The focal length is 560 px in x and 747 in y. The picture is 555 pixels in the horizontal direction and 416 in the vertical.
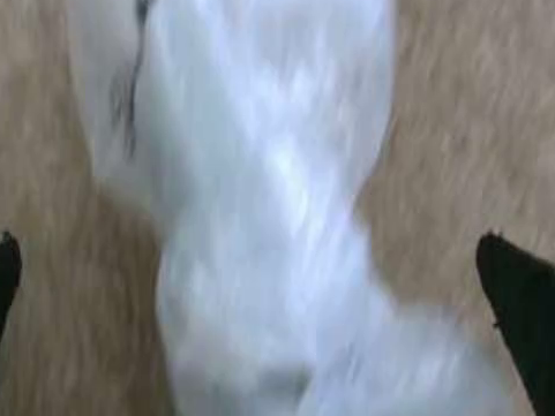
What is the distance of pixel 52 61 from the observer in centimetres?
14.6

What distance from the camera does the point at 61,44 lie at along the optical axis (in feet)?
0.487

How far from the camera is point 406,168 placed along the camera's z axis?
16.5 centimetres

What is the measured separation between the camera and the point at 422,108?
0.172 meters

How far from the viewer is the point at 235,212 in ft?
0.340

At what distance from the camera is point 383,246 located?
15.7cm
